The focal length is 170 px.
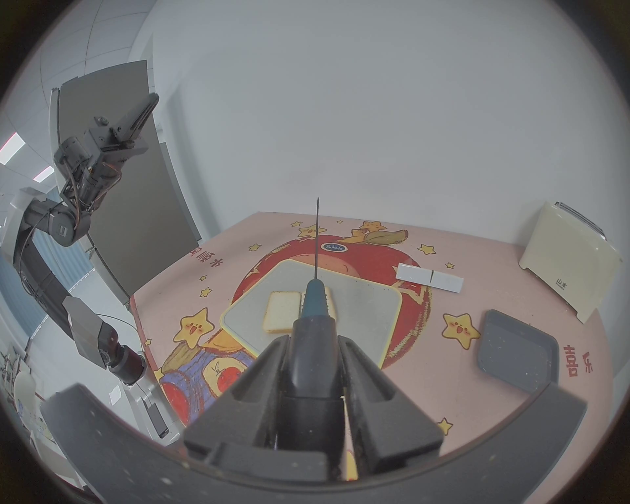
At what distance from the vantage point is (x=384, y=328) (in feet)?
0.747

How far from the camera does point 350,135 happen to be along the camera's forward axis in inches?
14.12

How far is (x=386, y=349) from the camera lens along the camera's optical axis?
199mm

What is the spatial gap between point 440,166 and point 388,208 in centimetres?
15.8

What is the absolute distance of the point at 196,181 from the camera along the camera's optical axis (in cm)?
71.9

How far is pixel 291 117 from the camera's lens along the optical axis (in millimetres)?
400

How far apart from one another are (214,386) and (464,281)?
0.457 meters

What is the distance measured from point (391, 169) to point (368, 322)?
0.336 metres

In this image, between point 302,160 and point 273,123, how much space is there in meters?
0.157

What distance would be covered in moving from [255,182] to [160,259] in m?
0.619

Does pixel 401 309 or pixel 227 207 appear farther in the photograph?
pixel 227 207

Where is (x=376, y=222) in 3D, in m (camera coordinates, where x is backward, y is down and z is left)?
(-0.436, -0.078, -0.165)

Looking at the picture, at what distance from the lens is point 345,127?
355 millimetres

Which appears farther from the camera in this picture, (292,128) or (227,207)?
(227,207)

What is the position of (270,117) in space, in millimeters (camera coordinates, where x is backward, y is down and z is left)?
(-424, -408, 132)

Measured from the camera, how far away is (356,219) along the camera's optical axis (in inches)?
18.05

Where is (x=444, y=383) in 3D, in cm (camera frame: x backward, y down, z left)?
(-13.2, 14.9, -14.7)

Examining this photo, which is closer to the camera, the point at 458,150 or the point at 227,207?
the point at 458,150

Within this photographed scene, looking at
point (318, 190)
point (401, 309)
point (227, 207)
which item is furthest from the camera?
point (227, 207)

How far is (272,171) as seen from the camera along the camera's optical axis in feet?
1.678

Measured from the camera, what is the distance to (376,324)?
0.777 feet

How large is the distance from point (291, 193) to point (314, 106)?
0.851ft

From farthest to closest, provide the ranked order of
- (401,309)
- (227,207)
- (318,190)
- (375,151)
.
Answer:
(227,207)
(318,190)
(375,151)
(401,309)
